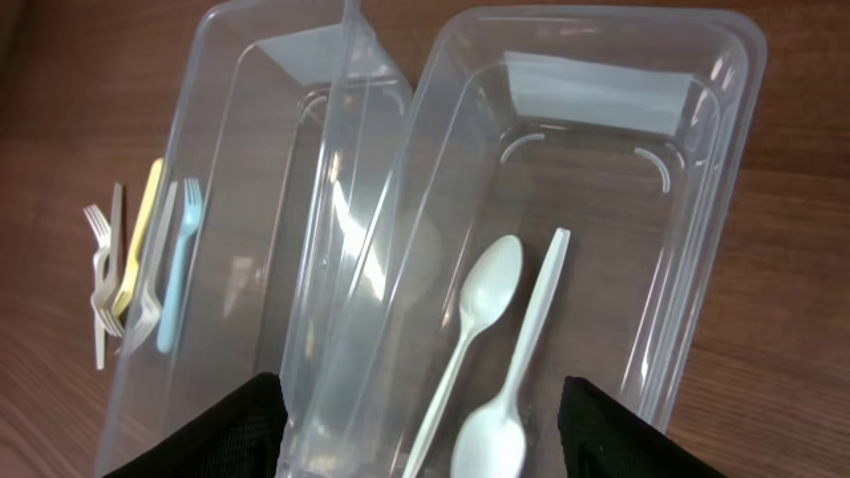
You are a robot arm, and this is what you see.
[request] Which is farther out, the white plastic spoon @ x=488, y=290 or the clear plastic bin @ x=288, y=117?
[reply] The clear plastic bin, it's more distant.
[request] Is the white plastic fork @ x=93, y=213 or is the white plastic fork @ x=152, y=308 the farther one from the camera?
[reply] The white plastic fork @ x=93, y=213, by depth.
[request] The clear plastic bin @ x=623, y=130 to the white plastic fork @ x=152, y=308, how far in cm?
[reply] Somewhere around 42.4 centimetres.
